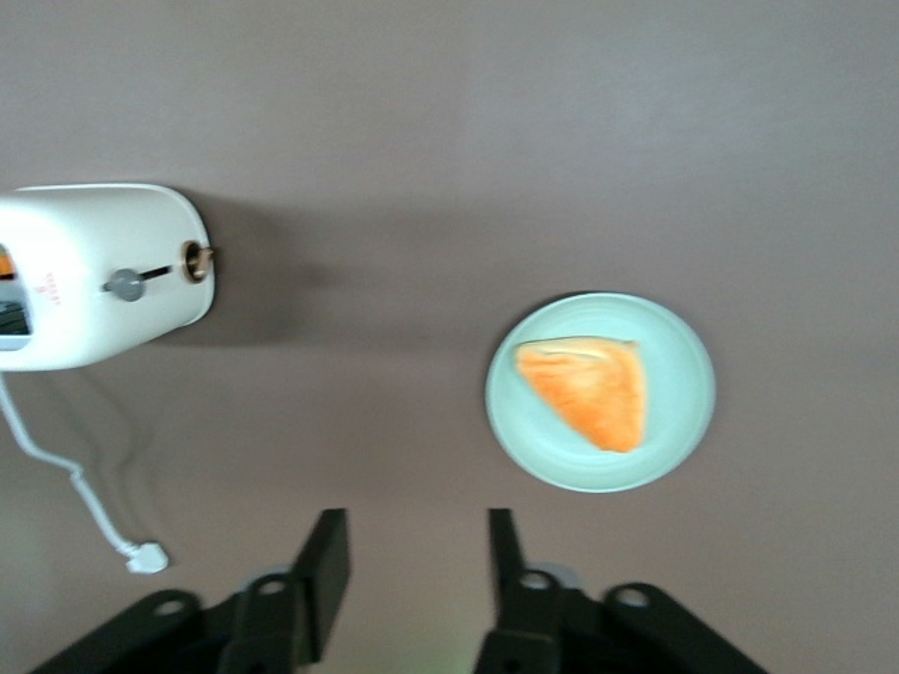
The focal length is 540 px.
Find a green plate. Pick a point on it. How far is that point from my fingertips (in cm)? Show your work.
Where the fingertips would meet: at (421, 524), depth: about 15.5 cm
Green plate: at (674, 434), depth: about 51.1 cm
Ahead = object depth - fingertip depth = 51.1 - 15.5 = 35.6 cm
Right of the fingertips: about 21.8 cm
Down from the fingertips: about 3.8 cm
Distance = sqrt(ahead^2 + right^2 + down^2) = sqrt(35.6^2 + 21.8^2 + 3.8^2) = 41.9 cm
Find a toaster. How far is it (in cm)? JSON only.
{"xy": [99, 274], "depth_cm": 38.4}
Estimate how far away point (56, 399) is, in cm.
60.7
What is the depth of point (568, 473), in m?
0.536
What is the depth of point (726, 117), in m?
0.434
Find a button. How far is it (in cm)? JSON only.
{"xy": [125, 287], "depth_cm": 38.8}
